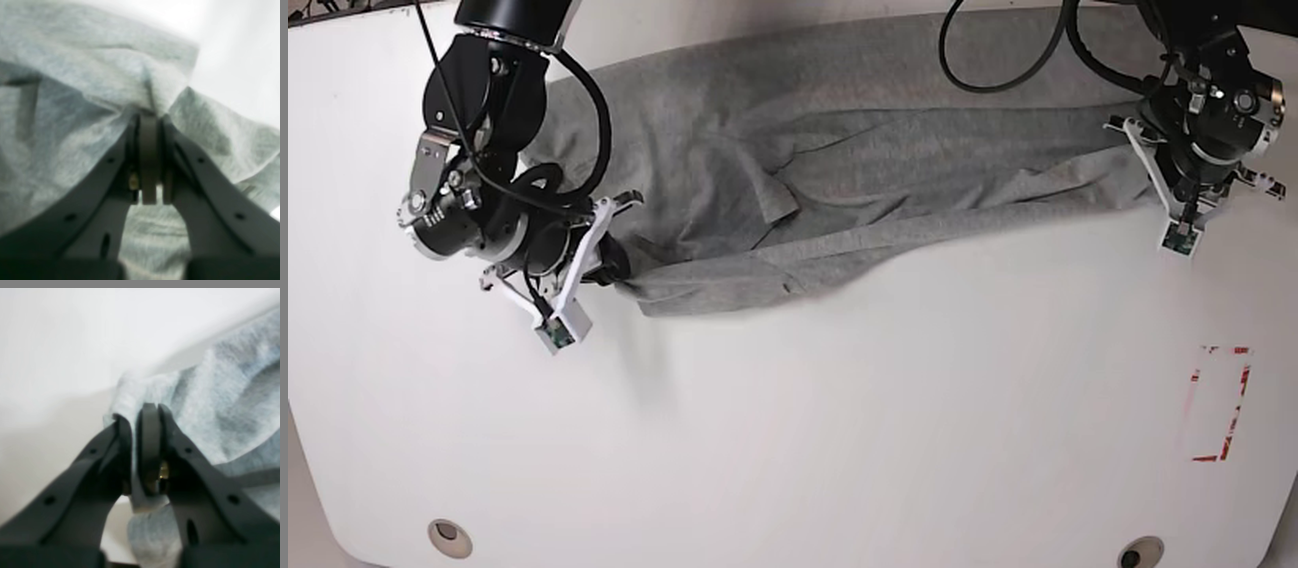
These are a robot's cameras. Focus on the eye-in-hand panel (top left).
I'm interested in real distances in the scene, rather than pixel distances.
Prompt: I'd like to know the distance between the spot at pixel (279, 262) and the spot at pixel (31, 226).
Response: About 5.7 cm.

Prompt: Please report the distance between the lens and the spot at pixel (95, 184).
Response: About 7.1 cm.

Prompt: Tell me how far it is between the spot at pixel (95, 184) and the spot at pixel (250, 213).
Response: About 4.8 cm.

